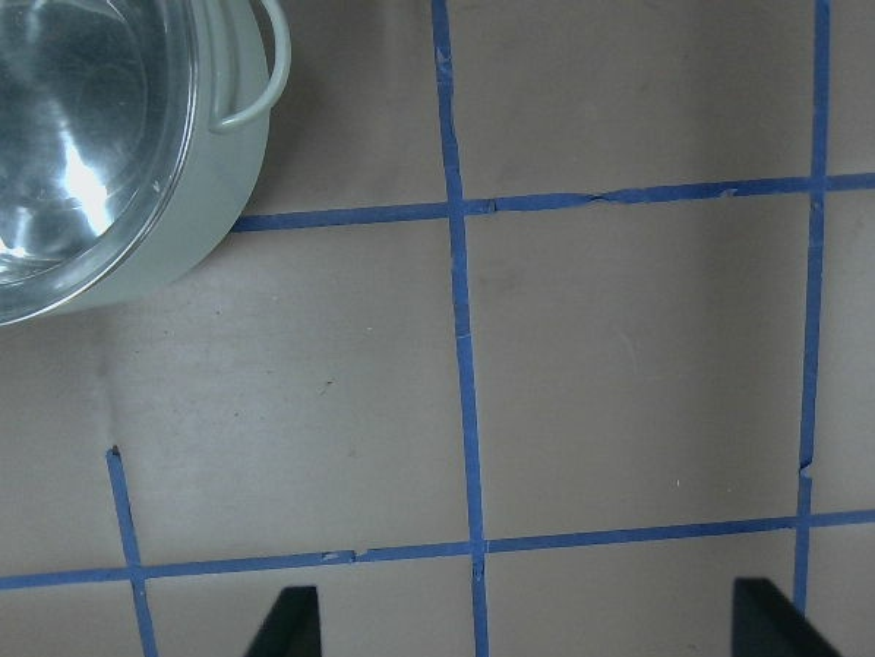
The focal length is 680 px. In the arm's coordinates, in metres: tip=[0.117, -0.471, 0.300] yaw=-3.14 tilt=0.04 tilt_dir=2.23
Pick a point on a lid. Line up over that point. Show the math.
Lid: at (95, 72)
Going straight down, the gripper lands at: (478, 371)
Error right in the picture ≈ -0.210 m
Error up in the picture ≈ 0.183 m
Picture right, in the arm's axes = (cos(yaw), sin(yaw)) = (cos(-3.14), sin(-3.14)) = (-1.000, -0.002)
Picture up, in the arm's axes = (-sin(yaw), cos(yaw)) = (0.002, -1.000)
Move = error right × picture right + error up × picture up = -0.210 × (-1.000, -0.002) + 0.183 × (0.002, -1.000) = (0.210, -0.183) m
Target = tip + move = (0.117, -0.471) + (0.210, -0.183) = (0.327, -0.654) m
Length of the move = √(0.210² + (-0.183)²) = 0.279 m
Lined up before the move (within 0.02 m)? 0.279 ≥ 0.02, so no
